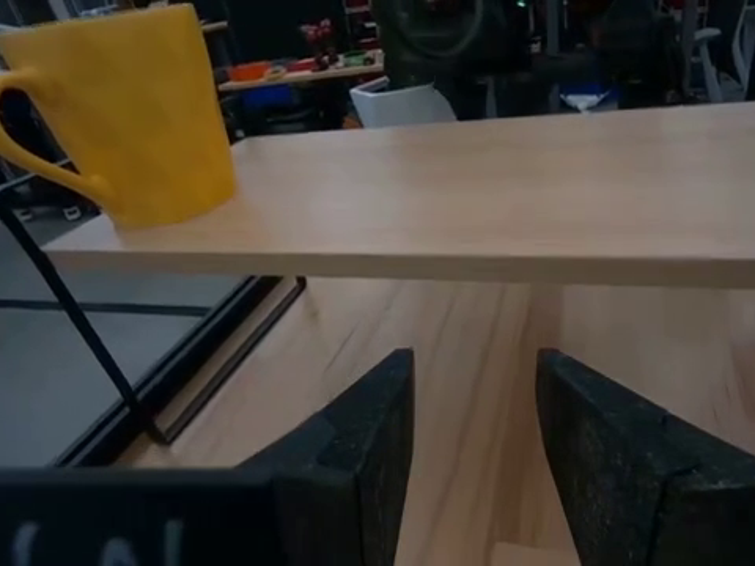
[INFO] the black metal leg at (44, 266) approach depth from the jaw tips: 6.1 inches.
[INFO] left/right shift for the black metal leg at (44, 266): Left 8.5 inches.
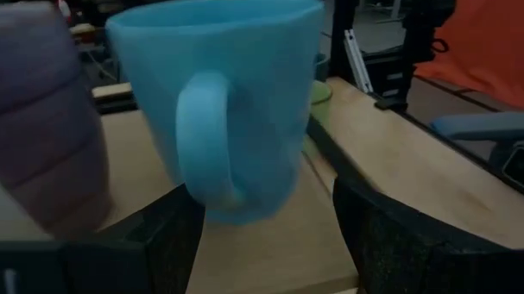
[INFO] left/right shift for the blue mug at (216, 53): Left 0.8 inches.
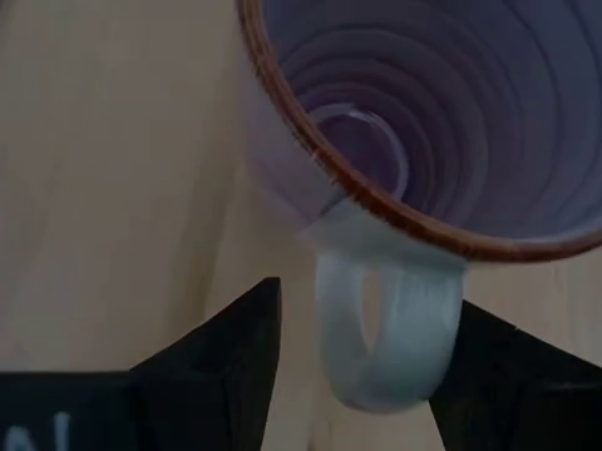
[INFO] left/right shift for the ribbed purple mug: Right 1.3 inches.
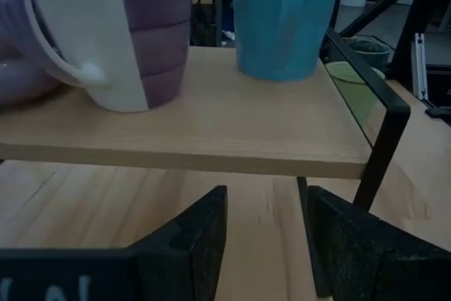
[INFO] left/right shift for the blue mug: Right 0.5 inches.
